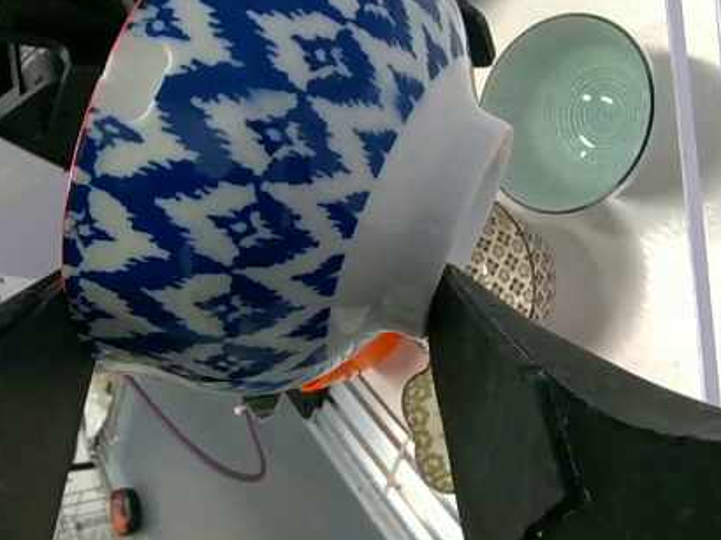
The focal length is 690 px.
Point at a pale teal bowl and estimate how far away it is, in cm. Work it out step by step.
Pixel: (568, 85)
Opposite edges: (549, 20), (594, 202)
Span in pixels = √((594 - 549)² + (202 - 20)²) = 187 px
Real span ≈ 11.0 cm
Distance = focal length × real span / span in pixels = 690 × 11.0 / 187 = 40.6 cm
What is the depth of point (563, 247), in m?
0.447
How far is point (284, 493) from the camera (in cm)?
70.0
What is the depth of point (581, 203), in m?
0.379
